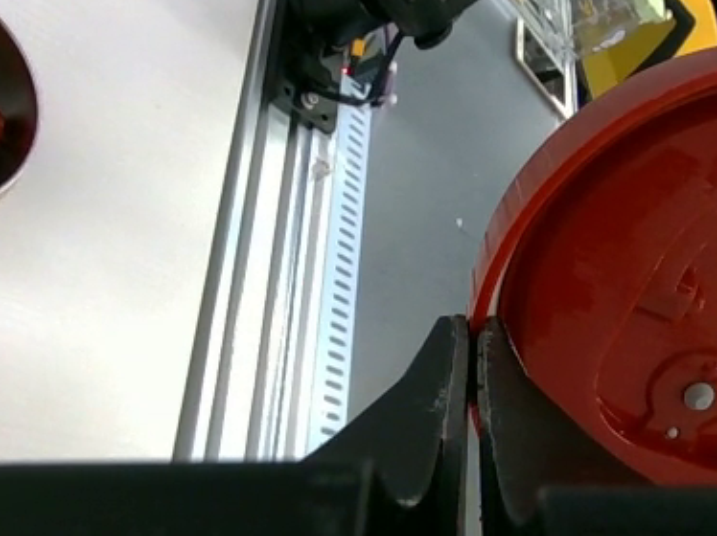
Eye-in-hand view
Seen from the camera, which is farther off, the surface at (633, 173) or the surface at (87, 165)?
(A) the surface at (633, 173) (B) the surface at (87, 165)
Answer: B
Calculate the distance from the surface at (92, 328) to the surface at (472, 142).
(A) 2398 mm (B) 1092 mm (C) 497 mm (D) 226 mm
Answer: C
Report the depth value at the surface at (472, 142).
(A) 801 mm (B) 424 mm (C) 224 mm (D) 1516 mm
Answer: A
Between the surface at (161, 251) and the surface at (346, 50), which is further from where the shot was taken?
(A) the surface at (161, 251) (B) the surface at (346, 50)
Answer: B
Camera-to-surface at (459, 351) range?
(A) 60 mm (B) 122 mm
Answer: B
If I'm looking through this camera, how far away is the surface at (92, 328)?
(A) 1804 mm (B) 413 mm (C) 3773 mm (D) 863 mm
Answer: B
